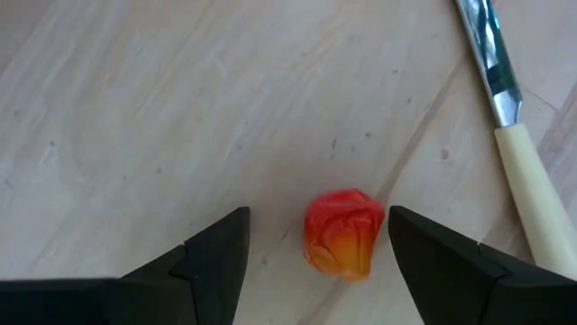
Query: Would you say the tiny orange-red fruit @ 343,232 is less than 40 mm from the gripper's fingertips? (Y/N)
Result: Y
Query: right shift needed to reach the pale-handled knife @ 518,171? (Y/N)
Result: Y
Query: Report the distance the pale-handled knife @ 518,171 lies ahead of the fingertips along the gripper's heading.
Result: 8 mm
